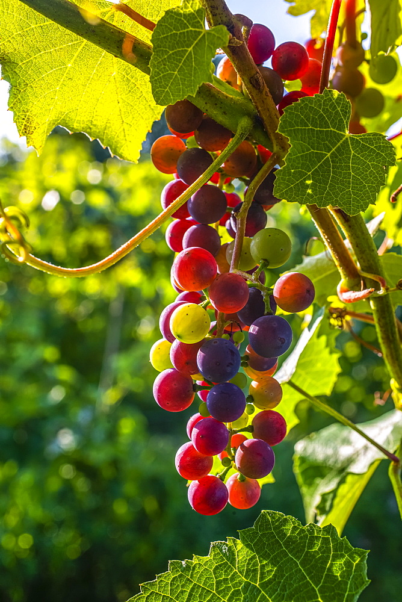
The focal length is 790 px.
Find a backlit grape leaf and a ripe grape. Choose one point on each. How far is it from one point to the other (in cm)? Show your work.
Backlit grape leaf: at (330, 156), depth: about 26.3 cm
Ripe grape: at (218, 360), depth: about 25.9 cm
Gap across the image: about 7.7 cm
Depth gap = 26.3 - 25.9 = 0.4 cm
Straight-line distance = sqrt(gap across the image^2 + depth gap^2) = sqrt(7.7^2 + 0.4^2) = 7.7 cm
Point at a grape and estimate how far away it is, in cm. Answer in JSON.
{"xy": [194, 268], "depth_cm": 27.1}
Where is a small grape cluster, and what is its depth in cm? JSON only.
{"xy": [229, 303], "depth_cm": 26.1}
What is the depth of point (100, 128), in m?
0.32
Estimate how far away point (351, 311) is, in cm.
36.5
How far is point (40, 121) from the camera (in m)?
0.31
